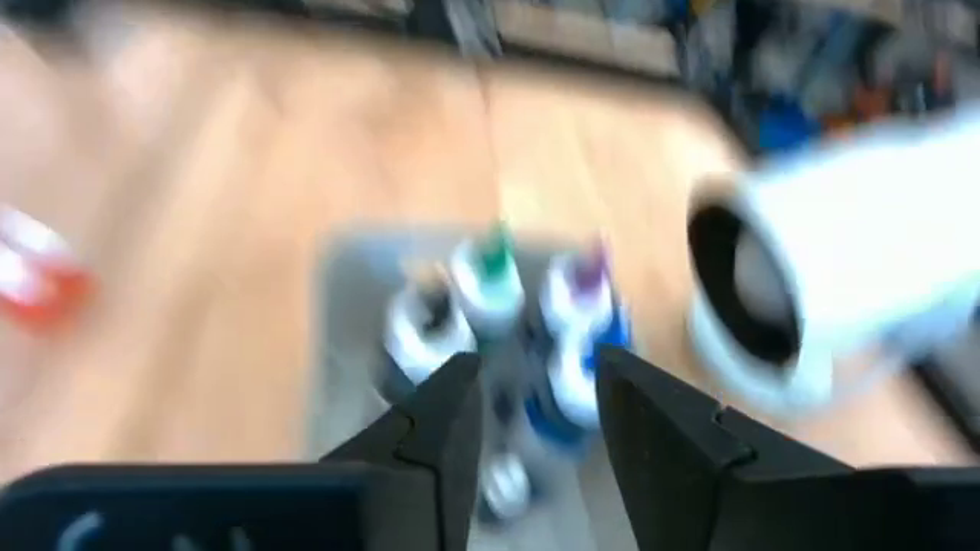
How much left-right adjustment before the fingers are lined up with the grey tray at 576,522?
A: left by 3.0 centimetres
B: right by 3.0 centimetres
B
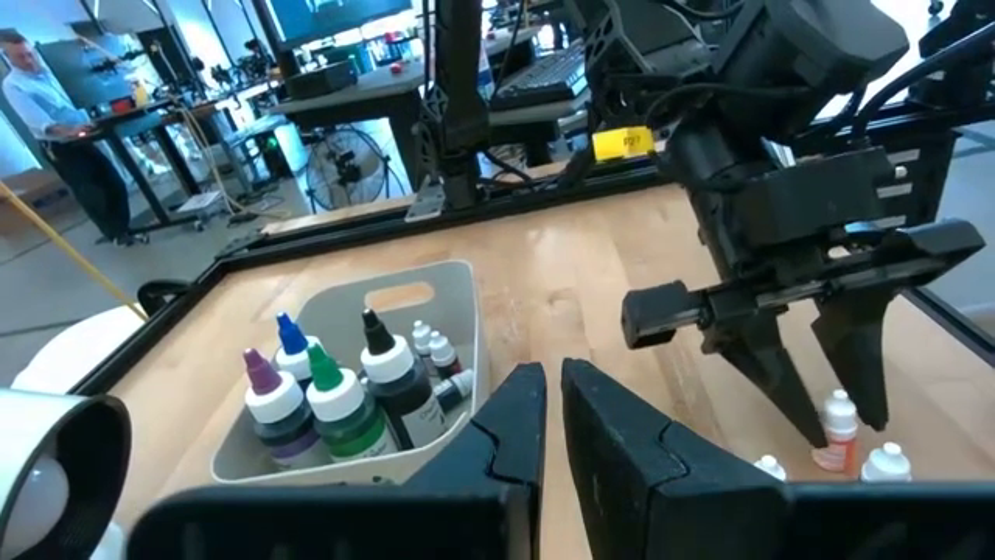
How much left-right adjustment before the fingers are lined up with the small bottle at 886,467?
A: right by 16.1 centimetres
B: left by 16.1 centimetres
A
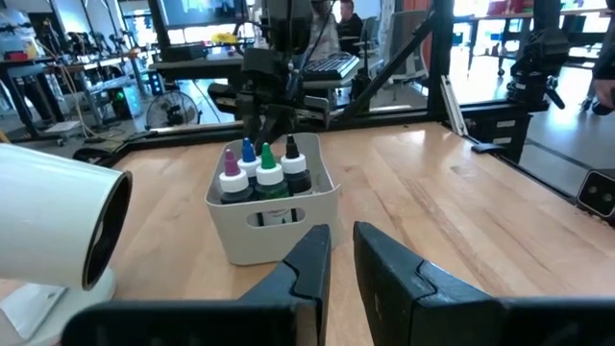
How much left-right adjustment before the fingers are lined up with the white cap at 293,164?
A: right by 2.9 centimetres
B: left by 2.9 centimetres
B
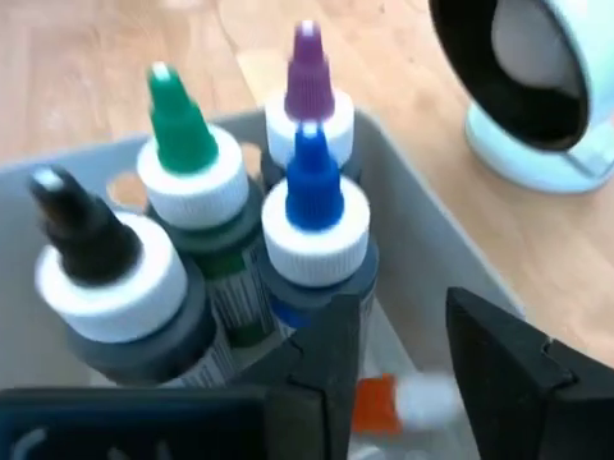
How much left-right adjustment before the fingers are lined up with the tray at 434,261?
right by 1.3 centimetres
